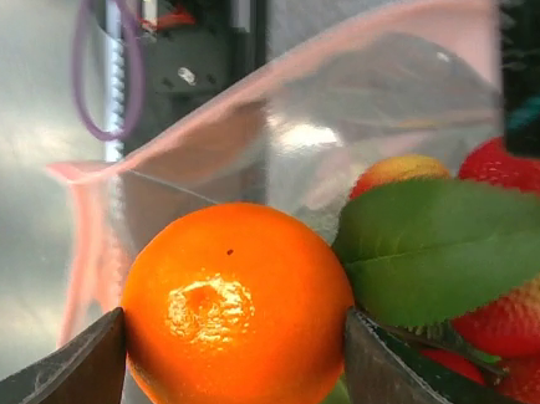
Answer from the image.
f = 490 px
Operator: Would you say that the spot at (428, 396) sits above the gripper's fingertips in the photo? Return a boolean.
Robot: False.
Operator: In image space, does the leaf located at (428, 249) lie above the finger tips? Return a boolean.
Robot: True.
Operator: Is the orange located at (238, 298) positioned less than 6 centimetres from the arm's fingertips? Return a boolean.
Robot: true
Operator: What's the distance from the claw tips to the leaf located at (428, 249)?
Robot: That's about 6.0 centimetres.
